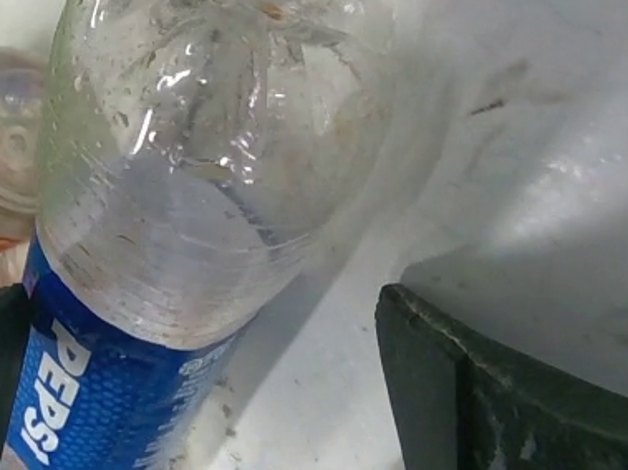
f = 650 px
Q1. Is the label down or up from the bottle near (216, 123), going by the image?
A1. Down.

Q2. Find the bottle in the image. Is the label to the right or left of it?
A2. Left.

